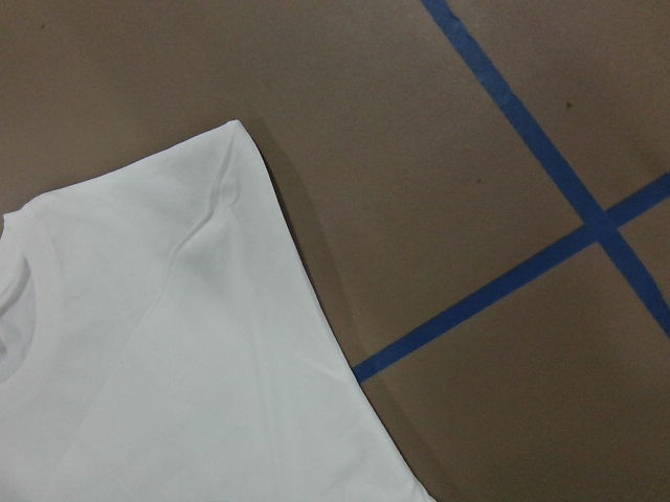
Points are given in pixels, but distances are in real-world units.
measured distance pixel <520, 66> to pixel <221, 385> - 9.9 inches.
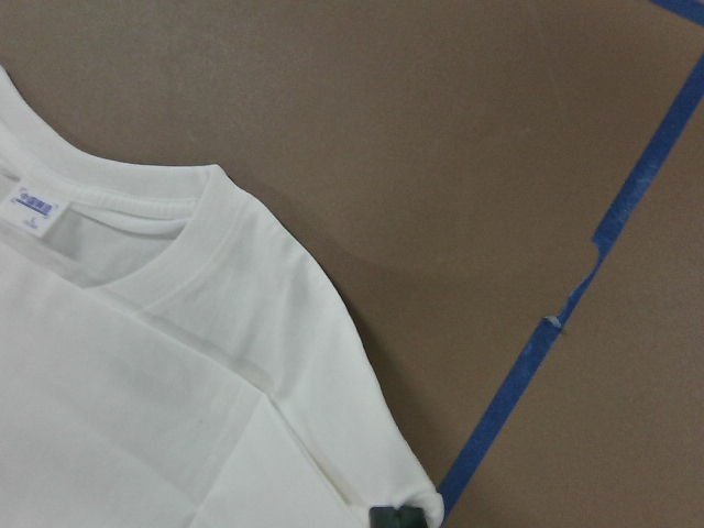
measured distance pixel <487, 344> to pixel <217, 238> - 5.8 inches.
